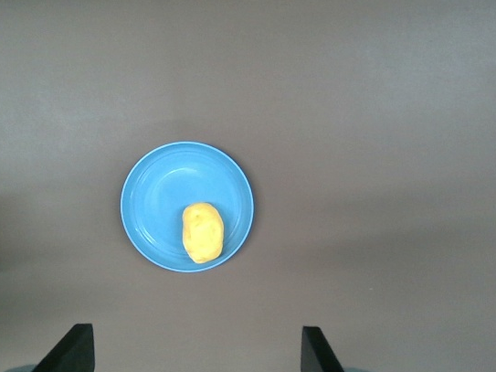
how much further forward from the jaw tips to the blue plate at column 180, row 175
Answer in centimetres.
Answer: 38.6
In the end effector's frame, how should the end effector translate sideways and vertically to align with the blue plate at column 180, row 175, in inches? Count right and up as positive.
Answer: (-2.1, 2.4)
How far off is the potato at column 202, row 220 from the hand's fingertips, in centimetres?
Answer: 34.9
